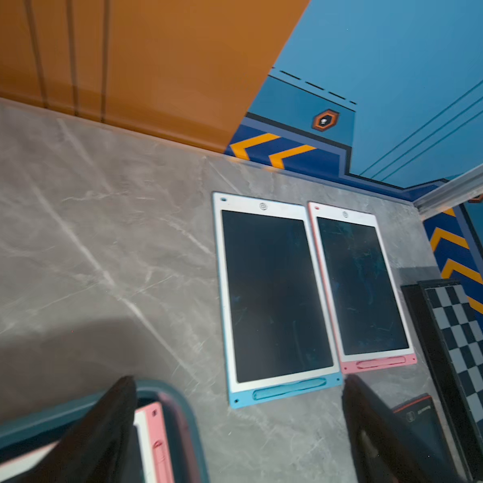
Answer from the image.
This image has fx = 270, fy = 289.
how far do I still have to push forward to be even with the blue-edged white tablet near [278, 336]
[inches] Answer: 8.9
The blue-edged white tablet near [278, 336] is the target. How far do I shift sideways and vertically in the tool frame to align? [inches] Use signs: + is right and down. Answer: [2.2, 8.2]
